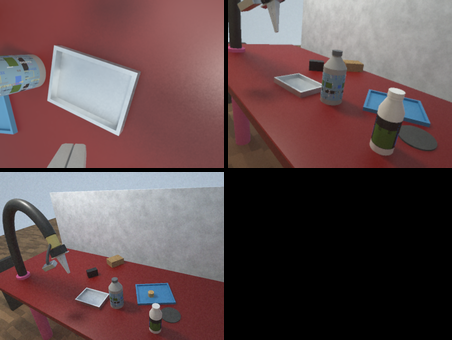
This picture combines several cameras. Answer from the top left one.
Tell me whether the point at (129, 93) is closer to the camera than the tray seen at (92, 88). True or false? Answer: True.
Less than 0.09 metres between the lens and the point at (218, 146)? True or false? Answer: False.
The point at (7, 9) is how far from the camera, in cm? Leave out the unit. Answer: 32.8
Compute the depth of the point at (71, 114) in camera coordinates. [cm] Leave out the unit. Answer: 31.2
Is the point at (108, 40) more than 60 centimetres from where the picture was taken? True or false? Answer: False.
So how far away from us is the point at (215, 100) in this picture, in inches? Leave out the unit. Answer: 8.1
